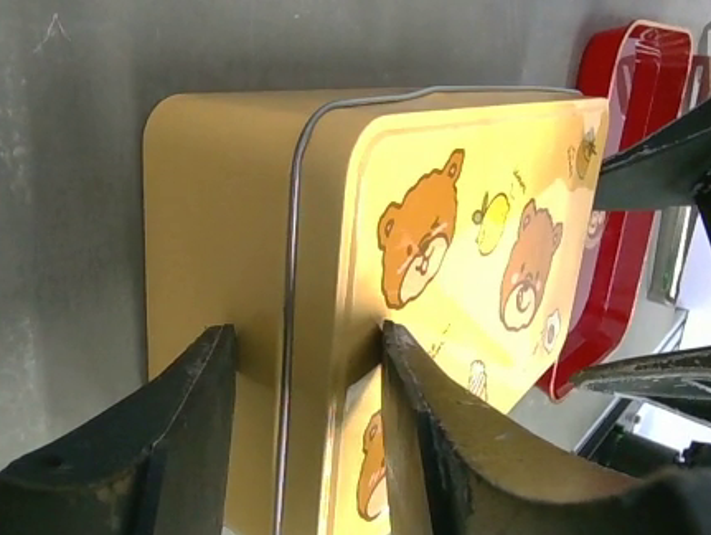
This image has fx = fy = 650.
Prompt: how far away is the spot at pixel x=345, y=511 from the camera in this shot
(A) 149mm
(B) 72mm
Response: (A)

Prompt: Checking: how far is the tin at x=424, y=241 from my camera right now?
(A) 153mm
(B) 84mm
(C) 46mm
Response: (A)

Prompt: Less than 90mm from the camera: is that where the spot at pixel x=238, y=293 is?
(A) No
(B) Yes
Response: (A)

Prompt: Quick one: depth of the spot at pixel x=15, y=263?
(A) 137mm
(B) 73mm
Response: (A)

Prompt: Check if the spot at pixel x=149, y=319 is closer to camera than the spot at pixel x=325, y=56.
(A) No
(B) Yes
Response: (B)

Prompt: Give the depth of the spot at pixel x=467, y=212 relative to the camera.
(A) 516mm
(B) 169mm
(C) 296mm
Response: (B)

